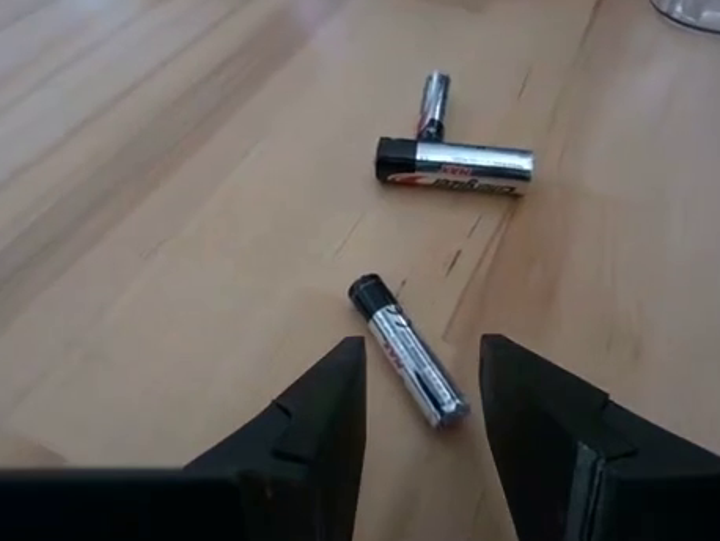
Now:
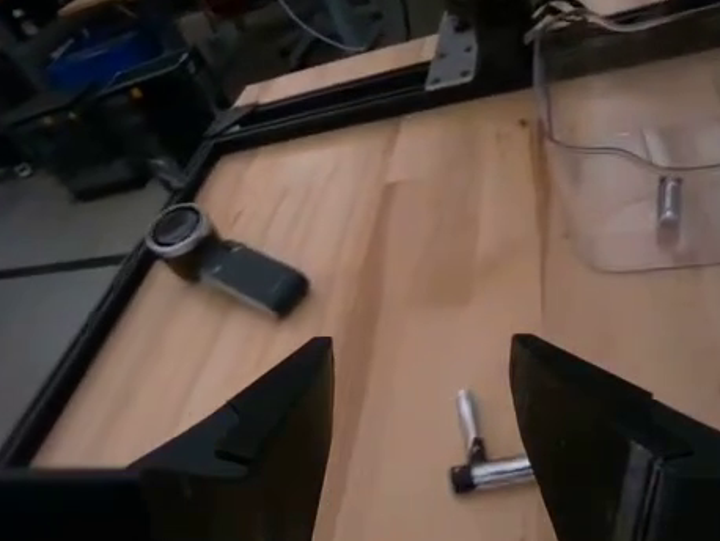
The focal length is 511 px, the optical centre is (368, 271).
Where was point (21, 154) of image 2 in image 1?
out of view
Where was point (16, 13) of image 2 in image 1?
out of view
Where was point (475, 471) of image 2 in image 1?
[422, 149]
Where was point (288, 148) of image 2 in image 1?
out of view
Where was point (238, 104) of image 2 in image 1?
out of view
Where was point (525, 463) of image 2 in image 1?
[499, 163]
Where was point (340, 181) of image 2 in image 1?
out of view
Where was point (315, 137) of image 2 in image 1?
out of view
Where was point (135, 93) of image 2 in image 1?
out of view
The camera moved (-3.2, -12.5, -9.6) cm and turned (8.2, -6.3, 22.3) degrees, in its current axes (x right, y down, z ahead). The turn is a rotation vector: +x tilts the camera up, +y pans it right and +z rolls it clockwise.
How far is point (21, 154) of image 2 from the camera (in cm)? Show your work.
Match in image 1: out of view, so can't triangulate
Depth ≈ 338.2 cm
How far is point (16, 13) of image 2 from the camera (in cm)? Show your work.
Match in image 1: out of view, so can't triangulate
Depth ≈ 305.6 cm
